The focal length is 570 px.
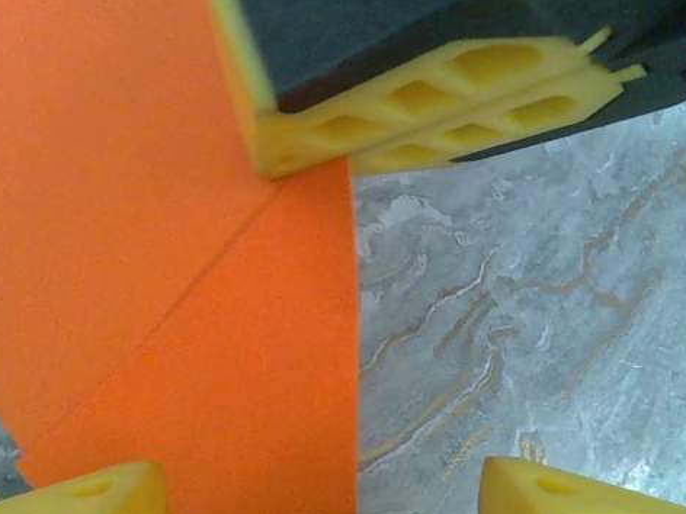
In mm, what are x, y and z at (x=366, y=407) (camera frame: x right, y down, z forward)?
(5, 35, 132)

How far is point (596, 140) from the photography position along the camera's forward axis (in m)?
0.17

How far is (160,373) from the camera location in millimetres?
115

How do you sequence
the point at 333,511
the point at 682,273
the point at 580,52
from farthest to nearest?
the point at 682,273
the point at 333,511
the point at 580,52

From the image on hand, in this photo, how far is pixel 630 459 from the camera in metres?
0.13

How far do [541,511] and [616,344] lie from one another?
0.09 metres

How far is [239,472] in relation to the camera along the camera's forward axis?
0.367 ft

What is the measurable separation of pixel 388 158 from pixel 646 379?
3.64 inches

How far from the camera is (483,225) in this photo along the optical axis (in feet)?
0.51

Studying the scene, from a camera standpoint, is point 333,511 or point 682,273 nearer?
point 333,511

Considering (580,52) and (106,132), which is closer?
(580,52)

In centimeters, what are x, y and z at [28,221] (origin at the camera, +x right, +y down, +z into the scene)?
(-7.3, -0.8, 12.8)

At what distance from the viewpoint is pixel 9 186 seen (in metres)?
0.13

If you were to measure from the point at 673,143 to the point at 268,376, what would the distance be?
14.2 cm

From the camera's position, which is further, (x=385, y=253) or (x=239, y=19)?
(x=385, y=253)

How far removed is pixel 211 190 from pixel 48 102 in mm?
51

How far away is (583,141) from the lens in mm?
172

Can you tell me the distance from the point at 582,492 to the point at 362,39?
6.4 cm

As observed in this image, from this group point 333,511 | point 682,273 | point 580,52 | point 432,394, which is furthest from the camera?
point 682,273

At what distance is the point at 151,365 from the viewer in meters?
0.12

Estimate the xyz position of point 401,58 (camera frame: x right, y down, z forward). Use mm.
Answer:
(6, -21, 63)

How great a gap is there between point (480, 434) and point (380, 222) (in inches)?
2.31

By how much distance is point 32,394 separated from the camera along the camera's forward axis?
0.385ft
